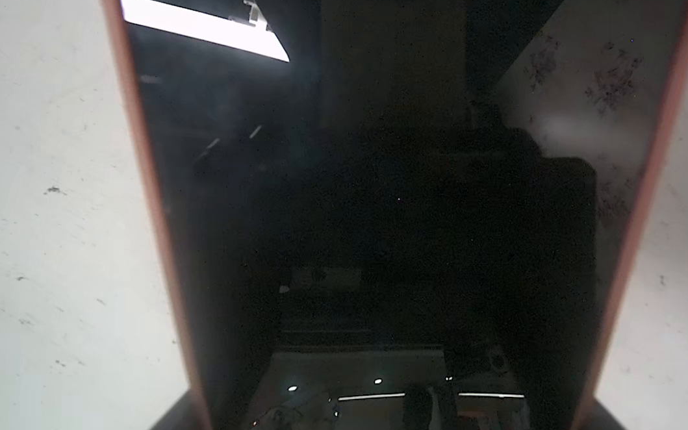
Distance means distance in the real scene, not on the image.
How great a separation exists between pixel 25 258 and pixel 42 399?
0.222 feet

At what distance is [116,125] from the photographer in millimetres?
227

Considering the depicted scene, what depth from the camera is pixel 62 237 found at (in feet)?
0.79

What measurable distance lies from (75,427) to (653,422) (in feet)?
0.89

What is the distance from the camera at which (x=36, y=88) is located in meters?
0.24

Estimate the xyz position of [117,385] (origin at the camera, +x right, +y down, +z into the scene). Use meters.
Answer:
(-0.111, 0.077, 0.238)

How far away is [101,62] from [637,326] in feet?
0.91

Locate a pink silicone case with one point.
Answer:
(152,149)

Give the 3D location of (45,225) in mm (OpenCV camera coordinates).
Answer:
(-153, 3, 241)

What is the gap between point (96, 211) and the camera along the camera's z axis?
0.23 meters

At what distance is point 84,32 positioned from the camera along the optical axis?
0.23 metres

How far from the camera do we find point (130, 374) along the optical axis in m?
0.24

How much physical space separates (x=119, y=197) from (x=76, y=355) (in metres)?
0.08

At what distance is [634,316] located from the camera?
181 millimetres

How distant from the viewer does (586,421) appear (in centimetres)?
8.3
